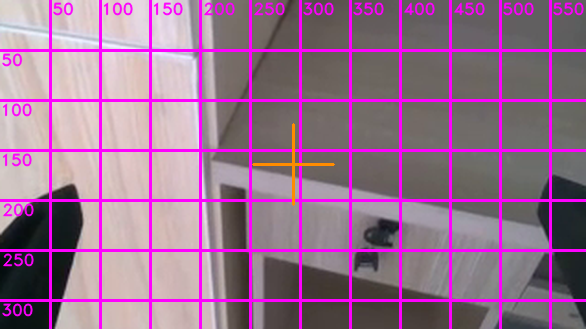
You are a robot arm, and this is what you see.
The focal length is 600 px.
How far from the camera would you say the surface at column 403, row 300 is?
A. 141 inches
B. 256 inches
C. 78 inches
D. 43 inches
D

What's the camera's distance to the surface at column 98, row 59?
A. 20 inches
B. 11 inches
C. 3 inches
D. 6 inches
A

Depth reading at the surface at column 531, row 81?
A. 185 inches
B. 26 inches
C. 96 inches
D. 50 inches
B

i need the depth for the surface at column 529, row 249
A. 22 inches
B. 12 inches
A

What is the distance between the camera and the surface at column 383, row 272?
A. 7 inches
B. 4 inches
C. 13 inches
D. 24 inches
D

